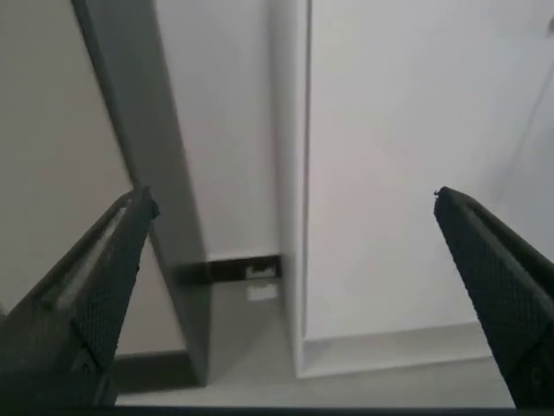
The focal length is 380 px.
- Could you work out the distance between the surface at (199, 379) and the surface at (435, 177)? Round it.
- 50 cm
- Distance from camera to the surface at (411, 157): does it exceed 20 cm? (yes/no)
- yes
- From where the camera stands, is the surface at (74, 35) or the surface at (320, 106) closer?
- the surface at (74, 35)
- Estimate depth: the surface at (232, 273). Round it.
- 85 cm
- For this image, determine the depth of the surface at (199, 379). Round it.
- 64 cm
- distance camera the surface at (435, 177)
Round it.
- 43 cm
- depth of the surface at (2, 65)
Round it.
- 30 cm
